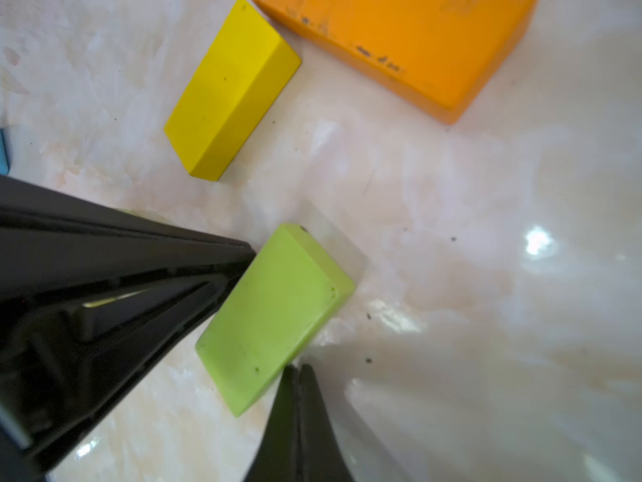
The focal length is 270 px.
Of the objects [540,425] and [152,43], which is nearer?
[540,425]

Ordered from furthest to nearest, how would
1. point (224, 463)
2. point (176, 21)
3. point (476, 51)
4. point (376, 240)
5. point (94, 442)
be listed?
point (94, 442)
point (176, 21)
point (224, 463)
point (376, 240)
point (476, 51)

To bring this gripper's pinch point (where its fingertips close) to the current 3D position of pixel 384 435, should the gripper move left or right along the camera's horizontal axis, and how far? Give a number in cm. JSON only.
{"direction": "right", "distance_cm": 2.5}

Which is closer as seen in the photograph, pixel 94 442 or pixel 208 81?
pixel 208 81

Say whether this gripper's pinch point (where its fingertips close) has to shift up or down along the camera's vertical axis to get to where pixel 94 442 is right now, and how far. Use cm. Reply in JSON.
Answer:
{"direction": "down", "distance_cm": 7.0}

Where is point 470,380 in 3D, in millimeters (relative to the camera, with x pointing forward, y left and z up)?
(79, -41, -36)

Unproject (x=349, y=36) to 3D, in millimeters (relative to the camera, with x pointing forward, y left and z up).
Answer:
(79, -8, 57)

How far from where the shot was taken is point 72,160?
0.608ft

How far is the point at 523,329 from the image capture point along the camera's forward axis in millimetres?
74

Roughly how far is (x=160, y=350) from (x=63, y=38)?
265mm

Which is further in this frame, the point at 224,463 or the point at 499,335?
the point at 224,463

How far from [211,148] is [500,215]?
10.1 centimetres

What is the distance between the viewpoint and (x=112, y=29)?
0.542ft

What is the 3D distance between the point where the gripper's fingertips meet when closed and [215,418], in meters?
0.05

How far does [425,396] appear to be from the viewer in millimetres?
83

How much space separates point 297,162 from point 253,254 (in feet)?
0.12

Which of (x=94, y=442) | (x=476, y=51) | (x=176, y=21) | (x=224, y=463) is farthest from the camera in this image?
(x=94, y=442)

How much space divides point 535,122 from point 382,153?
0.04 meters

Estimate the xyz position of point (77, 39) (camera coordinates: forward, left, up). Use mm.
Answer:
(187, 184, 142)

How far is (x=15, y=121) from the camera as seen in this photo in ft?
0.79

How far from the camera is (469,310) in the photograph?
79 mm

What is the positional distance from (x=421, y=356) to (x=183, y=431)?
0.12 metres

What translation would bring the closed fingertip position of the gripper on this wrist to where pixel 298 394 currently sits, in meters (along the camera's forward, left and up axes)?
(-0.016, 0.001, 0.005)

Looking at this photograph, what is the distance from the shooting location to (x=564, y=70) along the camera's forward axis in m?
0.07

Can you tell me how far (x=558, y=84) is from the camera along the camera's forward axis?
71mm

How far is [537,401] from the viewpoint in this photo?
0.238 ft

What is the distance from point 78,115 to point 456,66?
0.804 feet
